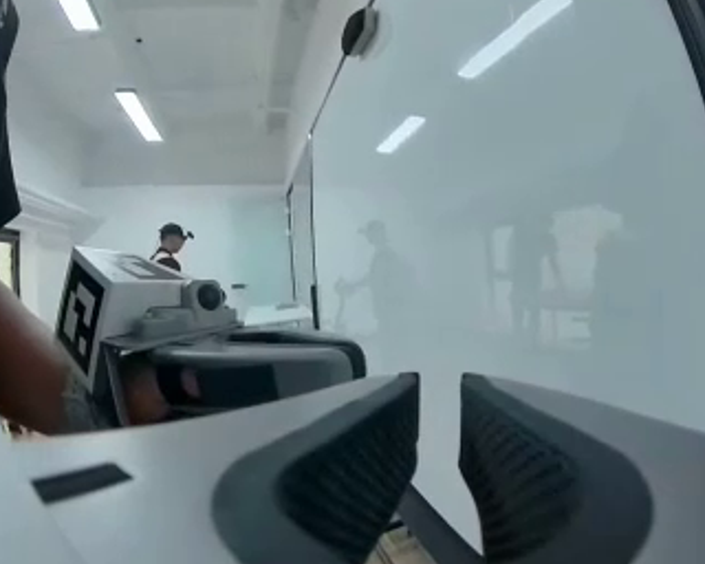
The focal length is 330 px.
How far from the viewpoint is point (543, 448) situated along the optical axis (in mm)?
66

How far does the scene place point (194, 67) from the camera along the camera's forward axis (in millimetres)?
3049

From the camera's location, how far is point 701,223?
107 mm

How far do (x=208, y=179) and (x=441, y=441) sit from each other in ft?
16.055

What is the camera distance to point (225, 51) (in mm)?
2855

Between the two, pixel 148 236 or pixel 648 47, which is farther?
pixel 148 236

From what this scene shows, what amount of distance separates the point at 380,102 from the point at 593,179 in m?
0.429

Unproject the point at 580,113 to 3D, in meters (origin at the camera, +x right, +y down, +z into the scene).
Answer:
(0.150, -0.110, 0.167)

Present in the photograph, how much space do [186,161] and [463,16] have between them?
514.7 centimetres

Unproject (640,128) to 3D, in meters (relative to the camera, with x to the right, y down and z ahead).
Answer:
(0.162, -0.083, 0.129)

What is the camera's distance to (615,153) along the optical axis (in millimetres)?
149

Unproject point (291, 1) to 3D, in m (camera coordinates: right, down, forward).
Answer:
(-0.627, -2.238, 2.171)

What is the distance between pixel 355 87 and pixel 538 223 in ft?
1.837

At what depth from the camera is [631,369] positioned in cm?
16.5

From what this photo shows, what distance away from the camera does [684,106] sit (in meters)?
0.100

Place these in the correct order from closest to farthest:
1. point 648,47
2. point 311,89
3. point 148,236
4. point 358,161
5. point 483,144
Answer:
1. point 648,47
2. point 483,144
3. point 358,161
4. point 311,89
5. point 148,236

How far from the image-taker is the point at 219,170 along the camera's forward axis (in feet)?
14.979

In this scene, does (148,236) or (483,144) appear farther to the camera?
(148,236)

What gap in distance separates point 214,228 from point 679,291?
4.921 meters

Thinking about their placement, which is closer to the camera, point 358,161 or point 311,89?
point 358,161

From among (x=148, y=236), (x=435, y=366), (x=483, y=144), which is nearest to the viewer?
(x=483, y=144)

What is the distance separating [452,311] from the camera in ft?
1.216

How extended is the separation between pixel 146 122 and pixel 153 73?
541 mm
